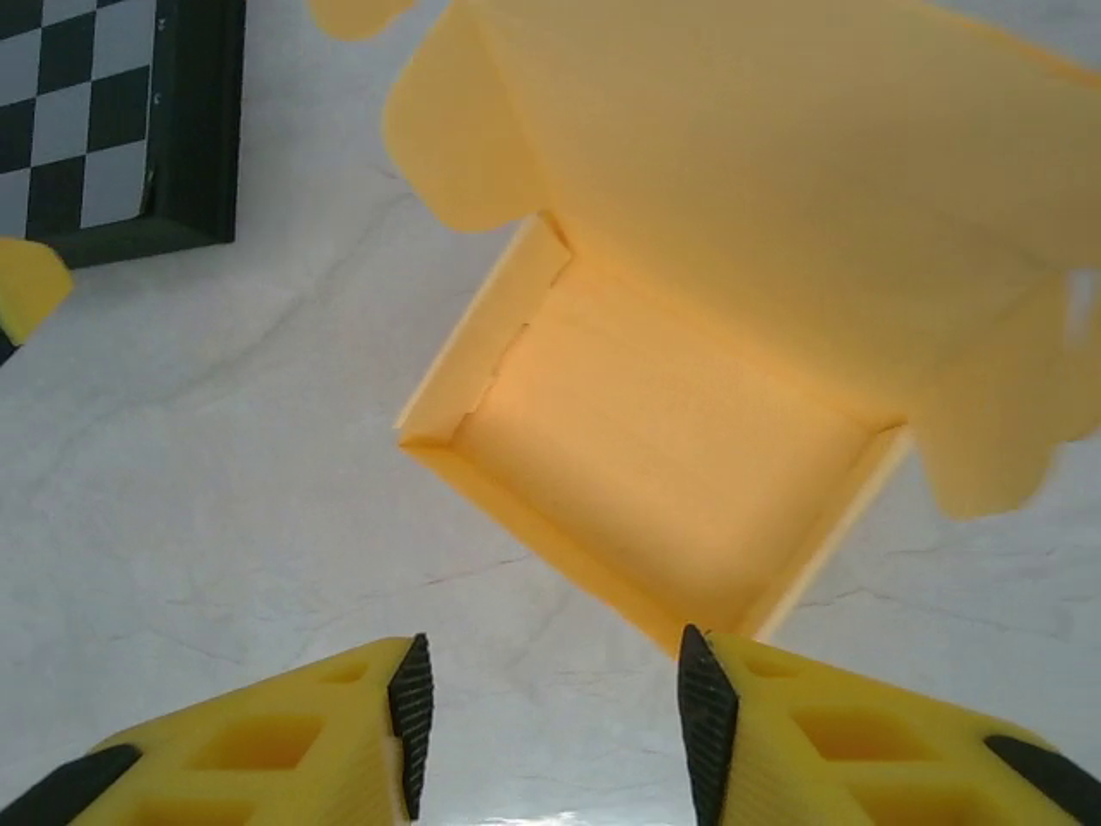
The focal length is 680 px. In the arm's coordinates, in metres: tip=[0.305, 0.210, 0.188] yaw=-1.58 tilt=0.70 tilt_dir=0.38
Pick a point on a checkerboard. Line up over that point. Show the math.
Checkerboard: pixel (90, 145)
Spot straight below the gripper: (694, 585)
Error right in the picture ≈ -0.285 m
Error up in the picture ≈ 0.216 m
Picture right, in the arm's axes = (cos(yaw), sin(yaw)) = (cos(-1.58), sin(-1.58)) = (-0.009, -1.000)
Picture up, in the arm's axes = (-sin(yaw), cos(yaw)) = (1.000, -0.009)
Move = error right * picture right + error up * picture up = -0.285 * (-0.009, -1.000) + 0.216 * (1.000, -0.009) = (0.219, 0.283) m
Target = tip + move = (0.305, 0.210) + (0.219, 0.283) = (0.524, 0.493) m
Length of the move = sqrt(0.219^2 + 0.283^2) = 0.358 m
Lined up already (within 0.02 m)? 0.358 >= 0.02, so no
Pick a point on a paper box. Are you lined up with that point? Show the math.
Paper box: pixel (809, 240)
Spot straight below the gripper: (694, 585)
Error right in the picture ≈ 0.043 m
Error up in the picture ≈ 0.087 m
Picture right, in the arm's axes = (cos(yaw), sin(yaw)) = (cos(-1.58), sin(-1.58)) = (-0.009, -1.000)
Picture up, in the arm's axes = (-sin(yaw), cos(yaw)) = (1.000, -0.009)
Move = error right * picture right + error up * picture up = 0.043 * (-0.009, -1.000) + 0.087 * (1.000, -0.009) = (0.087, -0.044) m
Target = tip + move = (0.305, 0.210) + (0.087, -0.044) = (0.392, 0.166) m
Length of the move = sqrt(0.087^2 + (-0.044)^2) = 0.097 m
Lined up (within 0.02 m)? 0.097 >= 0.02, so no
